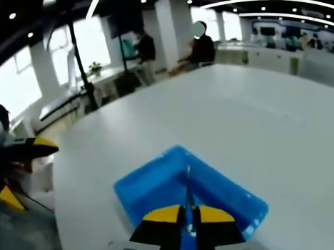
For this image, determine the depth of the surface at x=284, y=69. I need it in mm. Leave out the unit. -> 1664
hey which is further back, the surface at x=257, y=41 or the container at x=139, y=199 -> surface at x=257, y=41
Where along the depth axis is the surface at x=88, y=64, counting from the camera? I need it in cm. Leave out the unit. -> 316.8
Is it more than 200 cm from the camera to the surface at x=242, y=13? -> Yes
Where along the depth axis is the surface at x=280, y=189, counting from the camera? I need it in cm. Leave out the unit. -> 17.0
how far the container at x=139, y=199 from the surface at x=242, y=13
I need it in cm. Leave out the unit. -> 650.2
